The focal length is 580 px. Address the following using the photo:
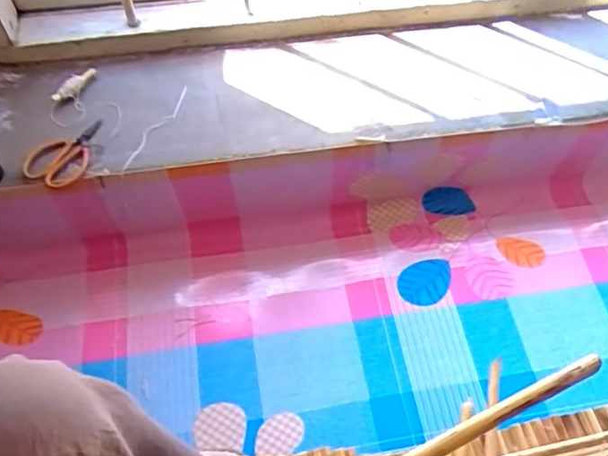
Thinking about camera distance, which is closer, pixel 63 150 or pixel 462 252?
pixel 63 150

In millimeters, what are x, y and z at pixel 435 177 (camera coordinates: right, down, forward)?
(199, -75, 870)

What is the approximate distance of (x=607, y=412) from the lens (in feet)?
1.55

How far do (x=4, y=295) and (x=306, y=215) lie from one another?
449mm

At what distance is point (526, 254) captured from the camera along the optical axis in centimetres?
85.1

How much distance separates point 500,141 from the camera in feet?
2.70

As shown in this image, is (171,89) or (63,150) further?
(171,89)

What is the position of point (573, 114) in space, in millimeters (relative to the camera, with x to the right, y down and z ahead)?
(376, -158, 795)

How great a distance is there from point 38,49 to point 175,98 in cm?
21.2

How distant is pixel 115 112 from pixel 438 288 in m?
0.53

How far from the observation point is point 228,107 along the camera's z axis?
2.738ft

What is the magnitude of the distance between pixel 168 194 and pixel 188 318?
0.571 feet

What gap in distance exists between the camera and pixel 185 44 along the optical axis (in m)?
0.91

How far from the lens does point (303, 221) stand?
90.2 centimetres

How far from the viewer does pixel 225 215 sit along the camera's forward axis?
0.86 m

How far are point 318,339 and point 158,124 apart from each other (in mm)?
370

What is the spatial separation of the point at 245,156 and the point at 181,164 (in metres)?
0.09

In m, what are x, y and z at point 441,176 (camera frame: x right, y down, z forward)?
(0.210, -0.077, 0.876)

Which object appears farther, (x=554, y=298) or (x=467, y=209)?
(x=467, y=209)

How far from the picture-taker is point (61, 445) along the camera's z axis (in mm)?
329

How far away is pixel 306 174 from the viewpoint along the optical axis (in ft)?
2.75
